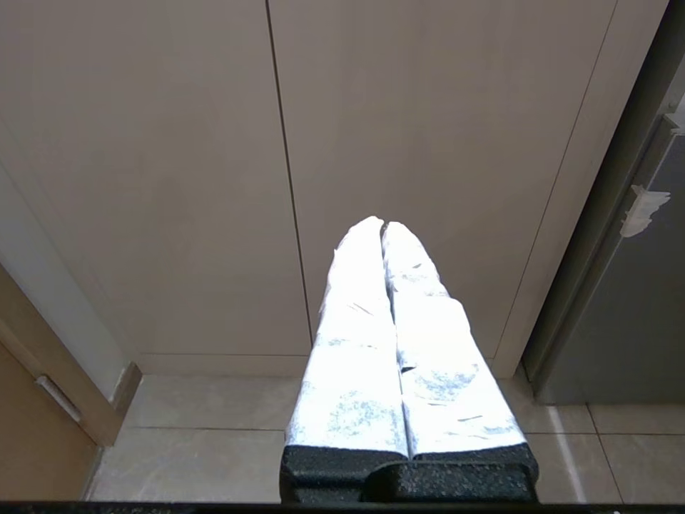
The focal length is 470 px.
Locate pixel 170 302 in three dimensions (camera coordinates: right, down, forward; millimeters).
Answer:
(-389, 102, 1049)

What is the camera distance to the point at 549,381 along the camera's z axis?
1.11m

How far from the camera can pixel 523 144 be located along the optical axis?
74.7cm

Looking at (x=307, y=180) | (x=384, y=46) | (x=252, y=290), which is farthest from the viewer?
(x=252, y=290)

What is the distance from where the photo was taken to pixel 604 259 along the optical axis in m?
0.83

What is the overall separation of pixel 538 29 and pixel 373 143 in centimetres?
27.3

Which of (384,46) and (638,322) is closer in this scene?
(384,46)

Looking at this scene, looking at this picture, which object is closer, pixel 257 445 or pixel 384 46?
pixel 384 46

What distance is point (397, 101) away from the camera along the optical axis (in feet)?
2.27

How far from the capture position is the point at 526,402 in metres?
1.22

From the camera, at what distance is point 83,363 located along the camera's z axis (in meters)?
1.04

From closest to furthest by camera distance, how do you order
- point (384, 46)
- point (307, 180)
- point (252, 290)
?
1. point (384, 46)
2. point (307, 180)
3. point (252, 290)

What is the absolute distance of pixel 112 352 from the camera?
1.18m

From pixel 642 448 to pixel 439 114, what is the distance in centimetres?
99.6

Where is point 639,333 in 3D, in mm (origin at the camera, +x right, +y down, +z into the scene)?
(615, 158, 962)

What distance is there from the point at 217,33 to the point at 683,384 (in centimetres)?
125.7

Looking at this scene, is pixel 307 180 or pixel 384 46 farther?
pixel 307 180

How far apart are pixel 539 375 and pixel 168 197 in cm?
94.3

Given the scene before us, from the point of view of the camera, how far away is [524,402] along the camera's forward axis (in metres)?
1.22

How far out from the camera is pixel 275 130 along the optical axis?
0.73 meters

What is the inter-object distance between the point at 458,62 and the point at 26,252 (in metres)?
0.80

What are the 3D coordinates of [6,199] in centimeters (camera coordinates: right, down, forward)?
(-57.2, -9.8, 78.5)

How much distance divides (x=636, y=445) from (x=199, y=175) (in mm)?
1189
